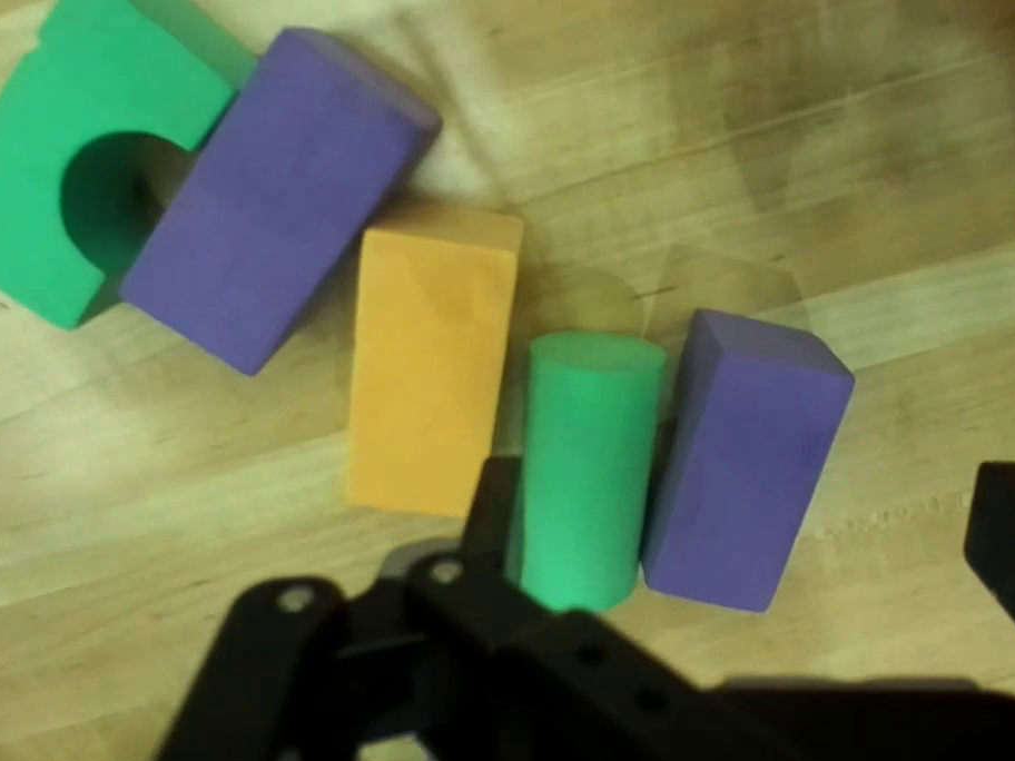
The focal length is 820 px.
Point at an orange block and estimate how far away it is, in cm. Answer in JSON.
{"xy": [431, 372], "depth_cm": 20.3}
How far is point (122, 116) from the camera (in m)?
0.186
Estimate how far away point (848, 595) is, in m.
0.279
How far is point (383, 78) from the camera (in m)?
0.204
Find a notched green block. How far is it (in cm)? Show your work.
Pixel: (52, 121)
Endpoints: (0, 93), (143, 176)
Size in pixels = sqrt((143 - 0)^2 + (176 - 93)^2) = 165 px
True size ≈ 3.9 cm
Distance from the camera = focal length * true size / size in pixels = 820 * 3.9 / 165 = 19.4 cm
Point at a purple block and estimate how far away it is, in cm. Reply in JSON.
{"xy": [748, 461], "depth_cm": 21.0}
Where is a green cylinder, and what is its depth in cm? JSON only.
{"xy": [590, 477], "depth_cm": 21.3}
